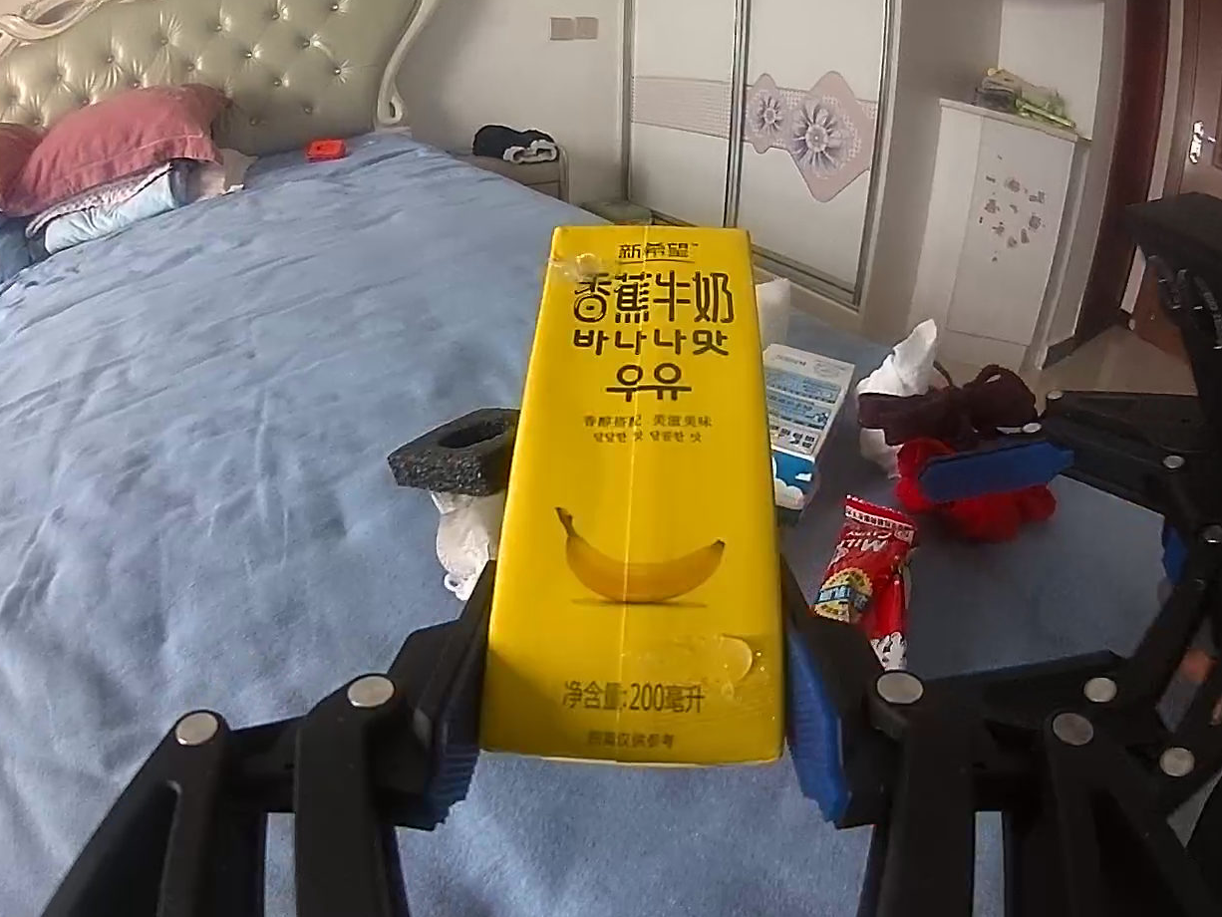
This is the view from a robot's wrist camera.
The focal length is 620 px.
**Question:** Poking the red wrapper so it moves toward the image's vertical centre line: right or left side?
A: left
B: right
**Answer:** B

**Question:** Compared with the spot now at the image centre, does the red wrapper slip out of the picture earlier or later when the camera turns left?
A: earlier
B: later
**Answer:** A

